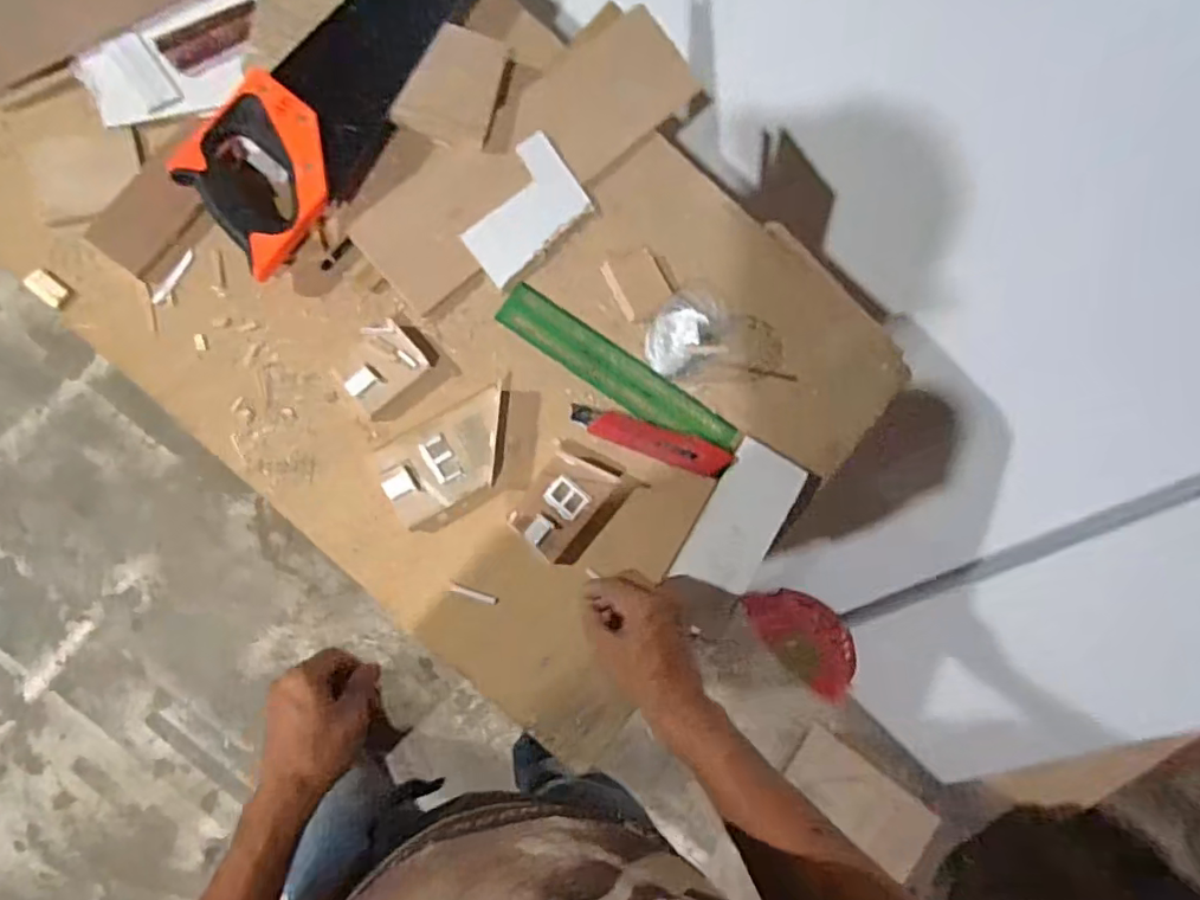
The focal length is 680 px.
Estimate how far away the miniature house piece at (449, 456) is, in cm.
62.5
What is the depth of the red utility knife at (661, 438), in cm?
65.4
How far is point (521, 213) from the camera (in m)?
0.647
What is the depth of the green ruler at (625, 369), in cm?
66.0
